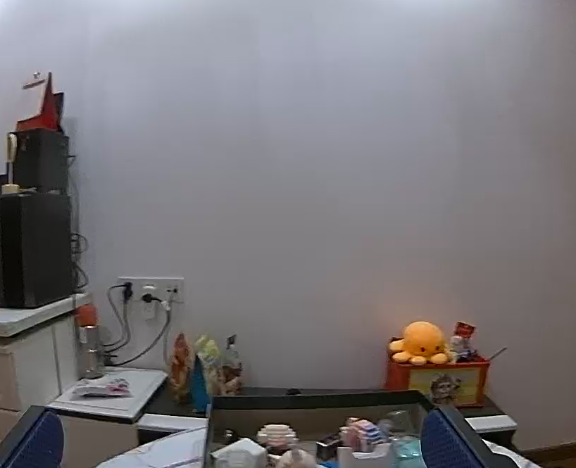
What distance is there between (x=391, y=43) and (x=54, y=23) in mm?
1348

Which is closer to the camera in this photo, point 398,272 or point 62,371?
point 62,371

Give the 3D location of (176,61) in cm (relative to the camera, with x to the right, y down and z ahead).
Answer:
(-39.2, -64.5, 147.8)

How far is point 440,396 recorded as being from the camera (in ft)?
4.184

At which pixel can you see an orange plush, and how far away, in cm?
[421,341], 129.0 cm

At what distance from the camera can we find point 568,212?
1491 millimetres

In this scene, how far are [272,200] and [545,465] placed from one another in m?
1.599

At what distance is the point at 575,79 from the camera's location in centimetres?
149.3

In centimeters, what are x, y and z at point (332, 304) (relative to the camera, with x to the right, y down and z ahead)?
(15.4, 24.0, 148.2)

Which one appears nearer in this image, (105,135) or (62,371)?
(62,371)

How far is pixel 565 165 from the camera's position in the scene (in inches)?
58.74

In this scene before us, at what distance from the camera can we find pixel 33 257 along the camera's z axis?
1177mm

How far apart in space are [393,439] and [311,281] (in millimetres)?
1023

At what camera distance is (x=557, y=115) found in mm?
1492

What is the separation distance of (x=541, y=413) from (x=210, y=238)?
5.011ft

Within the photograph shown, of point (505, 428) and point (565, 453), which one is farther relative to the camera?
point (565, 453)

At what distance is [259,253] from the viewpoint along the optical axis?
4.852 ft

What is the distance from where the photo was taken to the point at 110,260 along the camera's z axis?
147.5cm
